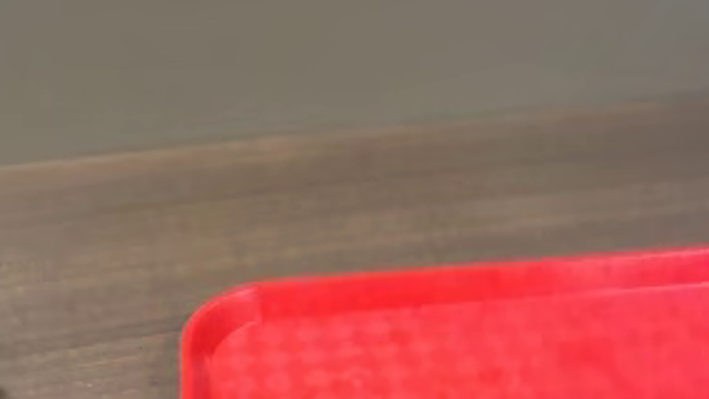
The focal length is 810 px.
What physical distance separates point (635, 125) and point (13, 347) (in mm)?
474

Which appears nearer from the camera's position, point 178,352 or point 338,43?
point 178,352

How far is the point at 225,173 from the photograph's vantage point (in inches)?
22.17

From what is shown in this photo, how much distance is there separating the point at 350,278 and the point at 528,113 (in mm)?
301

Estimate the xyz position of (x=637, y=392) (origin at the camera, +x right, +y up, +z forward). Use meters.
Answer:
(0.121, -0.084, 0.371)

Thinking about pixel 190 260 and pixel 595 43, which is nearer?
pixel 190 260

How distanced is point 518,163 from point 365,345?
9.33 inches

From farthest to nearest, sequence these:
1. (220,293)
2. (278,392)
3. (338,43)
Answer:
1. (338,43)
2. (220,293)
3. (278,392)

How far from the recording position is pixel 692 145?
61.2 centimetres

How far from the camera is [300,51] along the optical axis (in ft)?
1.988

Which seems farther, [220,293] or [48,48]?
[48,48]

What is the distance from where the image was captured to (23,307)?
0.414m

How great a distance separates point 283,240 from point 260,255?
2.1 centimetres

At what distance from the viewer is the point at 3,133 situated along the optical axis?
56.9 centimetres

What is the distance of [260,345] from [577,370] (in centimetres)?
14.5

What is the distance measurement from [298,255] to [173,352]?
0.109m

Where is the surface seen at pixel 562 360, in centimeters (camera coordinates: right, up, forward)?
(9.4, -7.5, 39.0)

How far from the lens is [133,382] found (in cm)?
36.5

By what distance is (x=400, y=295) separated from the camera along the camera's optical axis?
42.0 centimetres

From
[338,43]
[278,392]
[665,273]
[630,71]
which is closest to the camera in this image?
[278,392]

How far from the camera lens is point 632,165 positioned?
0.581m

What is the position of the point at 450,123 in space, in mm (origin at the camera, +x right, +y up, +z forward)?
(71, 58, 648)

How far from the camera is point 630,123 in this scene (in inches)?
25.55
